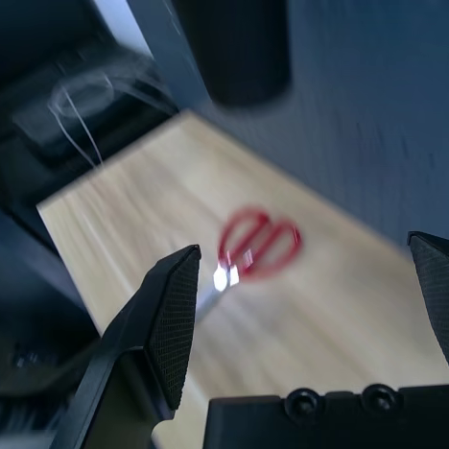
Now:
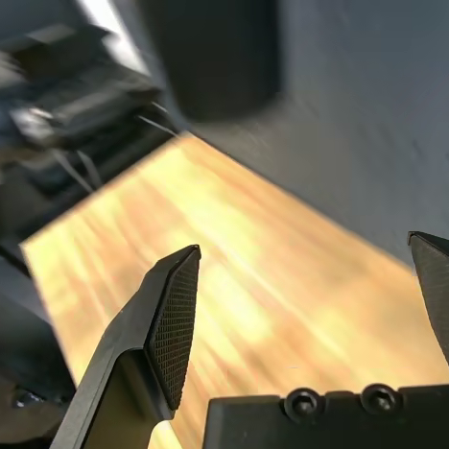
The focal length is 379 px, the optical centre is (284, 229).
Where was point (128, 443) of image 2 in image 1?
on the gripper
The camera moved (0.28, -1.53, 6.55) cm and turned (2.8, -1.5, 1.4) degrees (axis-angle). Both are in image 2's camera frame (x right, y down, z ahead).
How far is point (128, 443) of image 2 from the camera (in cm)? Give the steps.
Same point in image 1: it moves with the camera, so can't triangulate
Depth ≈ 7.8 cm
